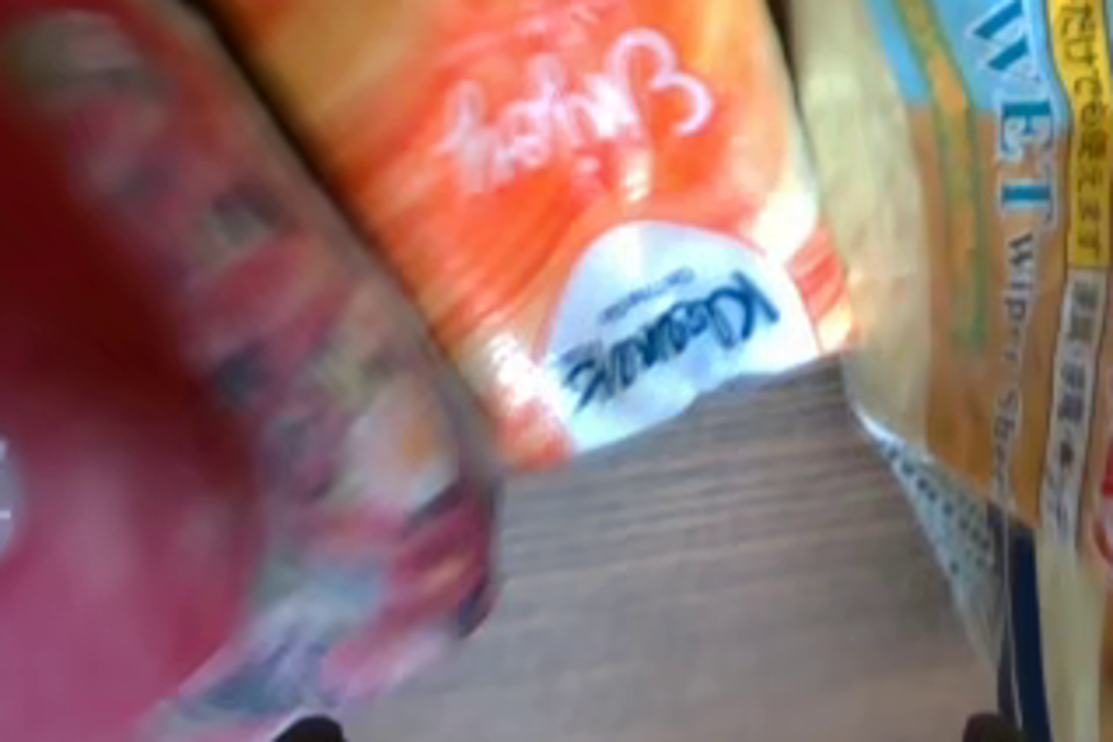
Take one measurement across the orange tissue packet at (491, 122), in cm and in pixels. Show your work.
Physical span ≈ 5.1 cm
Endpoints: (333, 181), (769, 19)
Apparent span = √((769 − 333)² + (181 − 19)²) = 465 px
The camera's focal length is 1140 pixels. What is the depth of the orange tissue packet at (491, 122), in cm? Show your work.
Distance from the camera = focal length × physical span / apparent span = 1140 × 5.1 / 465 = 12.5 cm
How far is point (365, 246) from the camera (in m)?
0.12
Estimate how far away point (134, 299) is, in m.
0.09
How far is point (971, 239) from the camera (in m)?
0.12
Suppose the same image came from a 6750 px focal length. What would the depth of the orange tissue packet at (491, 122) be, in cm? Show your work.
Distance from the camera = focal length × physical span / apparent span = 6750 × 5.1 / 465 = 74.0 cm
